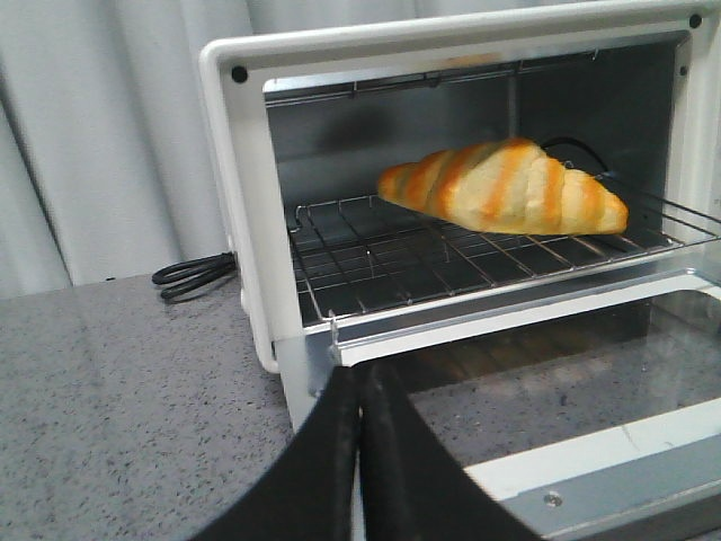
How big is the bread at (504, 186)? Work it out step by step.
Physical span ≈ 13.9 cm
Edges: (379, 186), (603, 186)
Apparent span = 603 - 379 = 224 px
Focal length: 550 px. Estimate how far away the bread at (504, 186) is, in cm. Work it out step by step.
Distance = focal length × physical span / apparent span = 550 × 13.9 / 224 = 34.1 cm
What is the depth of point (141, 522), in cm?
26.5
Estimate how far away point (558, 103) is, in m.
0.470
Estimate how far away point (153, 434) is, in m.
0.328
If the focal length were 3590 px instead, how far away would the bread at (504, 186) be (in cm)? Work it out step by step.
Distance = focal length × physical span / apparent span = 3590 × 13.9 / 224 = 222.8 cm
